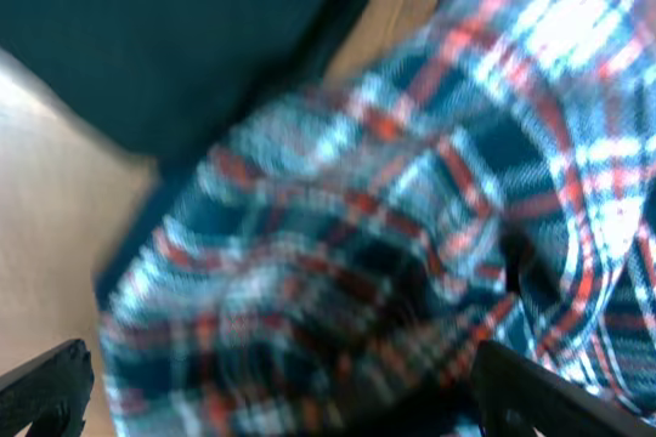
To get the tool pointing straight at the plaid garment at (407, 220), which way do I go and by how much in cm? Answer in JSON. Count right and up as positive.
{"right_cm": 5.1, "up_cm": 0.0}

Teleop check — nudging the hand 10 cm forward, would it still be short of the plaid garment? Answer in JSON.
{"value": false}

